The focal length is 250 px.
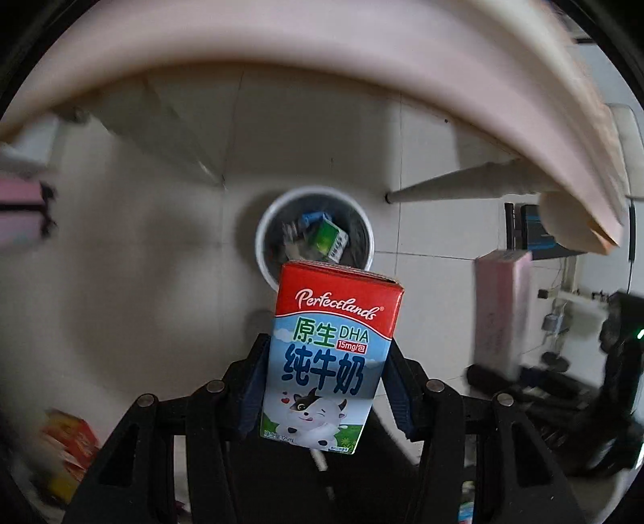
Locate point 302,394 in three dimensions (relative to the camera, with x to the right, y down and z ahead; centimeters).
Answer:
(-0.7, 5.5, 10.0)

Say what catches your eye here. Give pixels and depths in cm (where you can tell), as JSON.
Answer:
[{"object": "round white trash bin", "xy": [262, 242]}, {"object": "toothpaste box", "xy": [501, 310]}, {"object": "tapered table leg", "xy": [455, 186], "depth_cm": 42.0}, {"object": "green carton", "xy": [328, 240], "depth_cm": 56.3}]

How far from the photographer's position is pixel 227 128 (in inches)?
23.87

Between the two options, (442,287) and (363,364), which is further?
(442,287)

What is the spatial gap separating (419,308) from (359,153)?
54.7cm

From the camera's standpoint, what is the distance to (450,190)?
17.35 inches

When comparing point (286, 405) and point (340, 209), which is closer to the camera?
point (286, 405)

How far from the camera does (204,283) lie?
0.646 metres

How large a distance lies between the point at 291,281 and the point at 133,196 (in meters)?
0.731

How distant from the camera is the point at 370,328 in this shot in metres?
0.096

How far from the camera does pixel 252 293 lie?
26.91 inches

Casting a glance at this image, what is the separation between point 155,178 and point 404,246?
0.788m

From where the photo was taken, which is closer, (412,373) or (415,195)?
(412,373)

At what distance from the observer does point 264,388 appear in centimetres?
9.9

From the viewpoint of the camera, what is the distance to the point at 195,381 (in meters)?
0.684

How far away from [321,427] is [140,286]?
0.732m

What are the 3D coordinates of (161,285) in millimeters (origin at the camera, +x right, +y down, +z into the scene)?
(-460, 46, 615)

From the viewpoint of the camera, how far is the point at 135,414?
0.055 meters
